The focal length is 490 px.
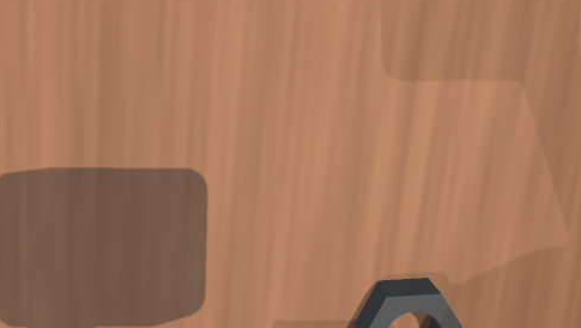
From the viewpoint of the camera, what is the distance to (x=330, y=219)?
0.454 feet

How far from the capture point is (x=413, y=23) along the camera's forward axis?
0.133m

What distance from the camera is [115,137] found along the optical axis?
13.7 centimetres

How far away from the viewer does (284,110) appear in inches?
5.34

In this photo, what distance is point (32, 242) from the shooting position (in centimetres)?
14.0

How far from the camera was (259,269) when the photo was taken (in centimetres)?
14.0

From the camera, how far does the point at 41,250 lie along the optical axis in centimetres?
14.0

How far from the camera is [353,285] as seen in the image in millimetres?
140

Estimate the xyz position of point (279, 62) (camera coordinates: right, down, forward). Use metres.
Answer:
(-0.003, -0.027, 0.134)

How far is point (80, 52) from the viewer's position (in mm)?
135
